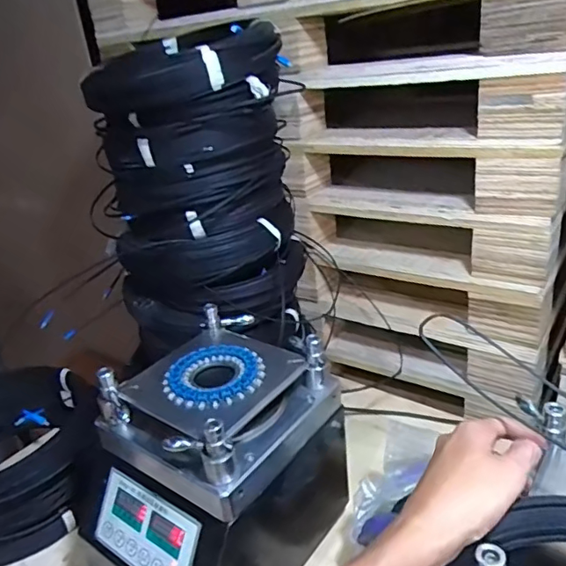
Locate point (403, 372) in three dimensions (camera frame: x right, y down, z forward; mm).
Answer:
(248, 183, 1078)

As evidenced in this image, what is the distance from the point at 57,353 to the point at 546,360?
1211 mm

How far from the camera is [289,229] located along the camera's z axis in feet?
3.205

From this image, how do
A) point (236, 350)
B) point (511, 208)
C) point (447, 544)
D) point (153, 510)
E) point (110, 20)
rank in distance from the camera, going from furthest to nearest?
point (110, 20), point (511, 208), point (236, 350), point (153, 510), point (447, 544)

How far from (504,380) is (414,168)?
444 mm

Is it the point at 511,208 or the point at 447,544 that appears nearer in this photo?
the point at 447,544

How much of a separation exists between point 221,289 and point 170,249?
0.369 feet

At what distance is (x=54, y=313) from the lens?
4.359 feet

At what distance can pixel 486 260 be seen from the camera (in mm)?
905

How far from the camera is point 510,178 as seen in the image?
824 mm

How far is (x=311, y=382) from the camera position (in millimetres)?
641

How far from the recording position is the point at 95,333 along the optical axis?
1488 mm

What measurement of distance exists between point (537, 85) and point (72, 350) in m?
1.288

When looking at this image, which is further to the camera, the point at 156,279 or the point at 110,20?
the point at 110,20

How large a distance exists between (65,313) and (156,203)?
0.619 meters

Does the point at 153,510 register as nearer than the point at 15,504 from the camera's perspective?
Yes

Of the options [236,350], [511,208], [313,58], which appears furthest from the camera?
[313,58]

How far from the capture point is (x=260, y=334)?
3.230 ft

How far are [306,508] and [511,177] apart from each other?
62.1cm

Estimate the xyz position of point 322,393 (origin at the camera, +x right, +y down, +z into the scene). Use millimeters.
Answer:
(48, 135, 642)

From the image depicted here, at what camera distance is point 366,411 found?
0.988m

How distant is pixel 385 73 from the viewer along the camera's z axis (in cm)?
89.8

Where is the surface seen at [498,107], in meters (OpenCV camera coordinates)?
(0.326, -0.265, 0.793)
